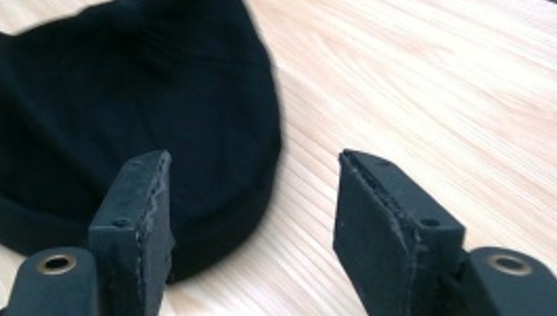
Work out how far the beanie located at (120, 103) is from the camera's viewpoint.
Its depth is about 0.225 m.
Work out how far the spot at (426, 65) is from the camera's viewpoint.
Its depth is about 0.374 m.
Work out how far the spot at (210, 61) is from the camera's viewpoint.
Its depth is about 0.238 m.
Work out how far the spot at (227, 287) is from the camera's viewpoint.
Its depth is about 0.211 m.
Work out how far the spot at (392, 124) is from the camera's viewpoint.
Its depth is about 0.316 m.
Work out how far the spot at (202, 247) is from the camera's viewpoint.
Its depth is about 0.204 m.
